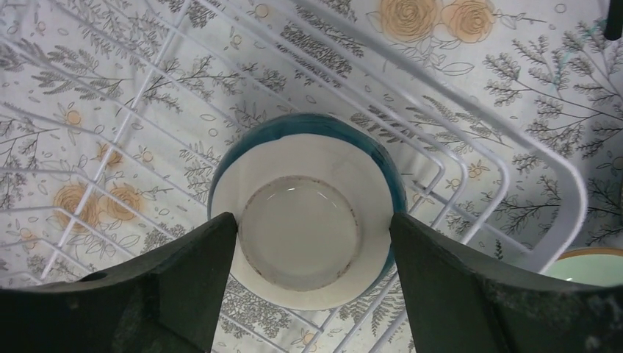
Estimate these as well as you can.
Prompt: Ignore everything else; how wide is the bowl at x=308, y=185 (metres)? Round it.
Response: 0.08 metres wide.

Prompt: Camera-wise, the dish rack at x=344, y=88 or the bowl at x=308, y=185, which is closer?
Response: the bowl

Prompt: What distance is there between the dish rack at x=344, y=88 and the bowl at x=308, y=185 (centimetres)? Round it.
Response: About 11 centimetres apart.

